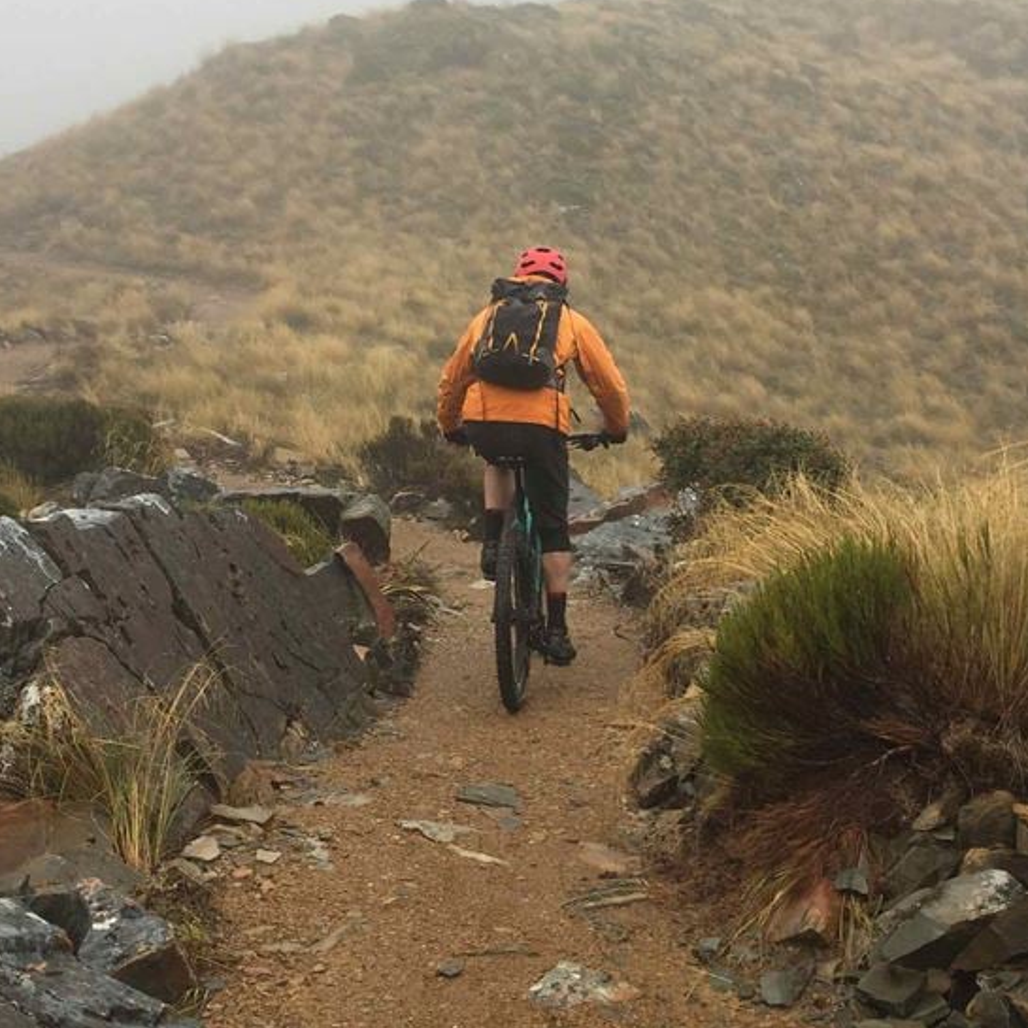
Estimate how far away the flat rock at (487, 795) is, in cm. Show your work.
Endpoints: (454, 794), (520, 797)
Physical size ~ 28.8 cm
Size in the image = sqrt((520 - 454)**2 + (797 - 794)**2) = 66 px
Focal length ~ 1320 px
Distance = focal length * physical size / size in the image = 1320 * 28.8 / 66 = 576.0 cm
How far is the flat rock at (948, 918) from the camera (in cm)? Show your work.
Endpoints: (897, 964), (996, 869)
Physical size ~ 36.7 cm
Size in the image = sqrt((996 - 897)**2 + (964 - 869)**2) = 137 px
Distance = focal length * physical size / size in the image = 1320 * 36.7 / 137 = 353.6 cm
